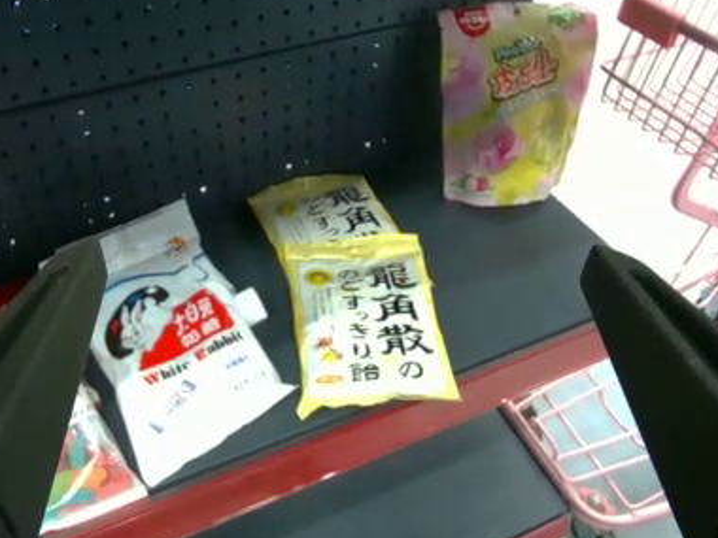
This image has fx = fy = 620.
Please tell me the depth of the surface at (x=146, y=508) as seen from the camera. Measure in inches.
Depth: 17.2 in.
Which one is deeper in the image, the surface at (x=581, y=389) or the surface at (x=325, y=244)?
Looks like the surface at (x=581, y=389).
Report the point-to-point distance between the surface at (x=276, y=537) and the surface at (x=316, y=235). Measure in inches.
I'd say 17.3 in.
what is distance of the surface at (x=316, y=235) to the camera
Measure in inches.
I'd say 24.3 in.
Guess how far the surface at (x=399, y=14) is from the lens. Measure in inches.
It's roughly 24.5 in from the lens.
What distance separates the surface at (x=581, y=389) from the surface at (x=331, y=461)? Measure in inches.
Somewhere around 31.8 in.
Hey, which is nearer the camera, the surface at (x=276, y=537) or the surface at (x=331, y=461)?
It looks like the surface at (x=331, y=461) is nearer.
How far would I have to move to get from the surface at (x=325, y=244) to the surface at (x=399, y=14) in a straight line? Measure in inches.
It comes to 9.4 in.
